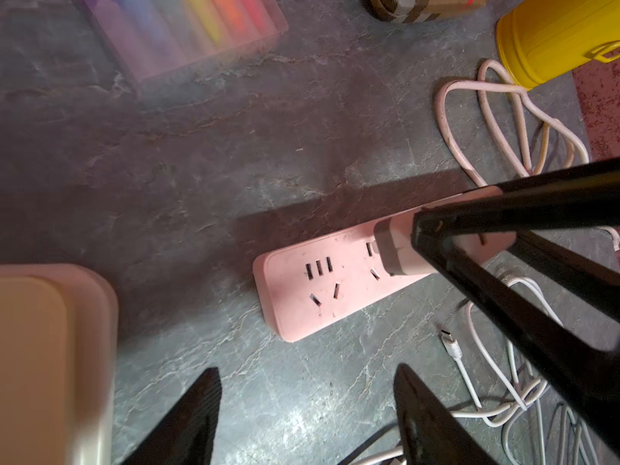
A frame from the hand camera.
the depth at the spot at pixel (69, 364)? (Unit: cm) 8.7
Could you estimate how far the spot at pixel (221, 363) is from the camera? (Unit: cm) 13.9
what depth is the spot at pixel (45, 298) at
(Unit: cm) 8.4
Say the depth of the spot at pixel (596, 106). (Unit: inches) 18.3
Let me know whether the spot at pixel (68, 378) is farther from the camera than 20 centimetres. Nope.
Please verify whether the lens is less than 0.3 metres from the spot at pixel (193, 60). Yep.
